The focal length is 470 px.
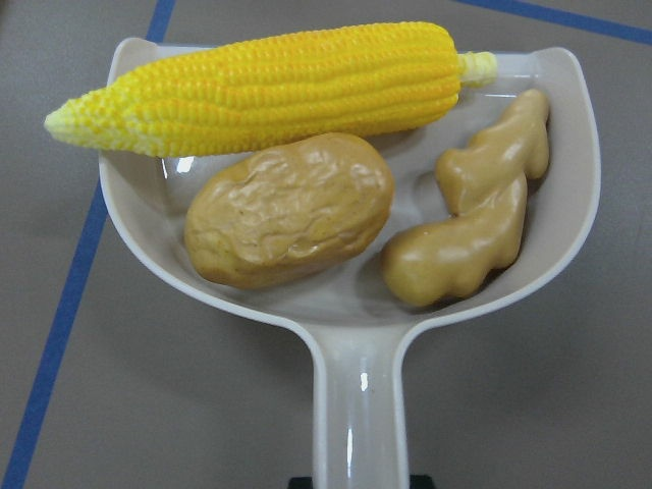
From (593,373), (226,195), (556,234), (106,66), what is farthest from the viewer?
(106,66)

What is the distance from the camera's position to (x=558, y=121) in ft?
0.764

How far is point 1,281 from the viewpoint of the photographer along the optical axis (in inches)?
9.31

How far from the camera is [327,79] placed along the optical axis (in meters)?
0.195

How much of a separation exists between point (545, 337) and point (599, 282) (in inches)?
1.66

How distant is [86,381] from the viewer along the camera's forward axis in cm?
22.8

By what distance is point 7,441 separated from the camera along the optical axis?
222mm

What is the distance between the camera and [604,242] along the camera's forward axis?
25.1cm

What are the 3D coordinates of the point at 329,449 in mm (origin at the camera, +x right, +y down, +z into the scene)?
(1, 64, 150)

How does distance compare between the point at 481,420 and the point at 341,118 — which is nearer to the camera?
the point at 341,118

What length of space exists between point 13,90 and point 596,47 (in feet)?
1.082

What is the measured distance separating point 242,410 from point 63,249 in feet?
0.400

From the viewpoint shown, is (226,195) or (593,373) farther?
(593,373)

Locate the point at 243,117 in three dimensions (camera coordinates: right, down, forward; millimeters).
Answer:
(-33, -52, 190)

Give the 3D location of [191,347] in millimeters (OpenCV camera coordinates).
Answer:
(-67, 49, 233)

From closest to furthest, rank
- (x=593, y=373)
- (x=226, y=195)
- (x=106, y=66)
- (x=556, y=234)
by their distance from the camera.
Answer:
(x=226, y=195)
(x=556, y=234)
(x=593, y=373)
(x=106, y=66)

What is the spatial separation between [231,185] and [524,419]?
7.00 inches

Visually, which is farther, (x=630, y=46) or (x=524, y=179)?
(x=630, y=46)

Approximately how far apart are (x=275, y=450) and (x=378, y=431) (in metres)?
0.092

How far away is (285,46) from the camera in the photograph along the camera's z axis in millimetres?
195

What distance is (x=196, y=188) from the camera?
22.4 centimetres

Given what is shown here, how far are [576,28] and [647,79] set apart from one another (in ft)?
0.166

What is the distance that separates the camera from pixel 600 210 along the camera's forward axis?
25.4cm
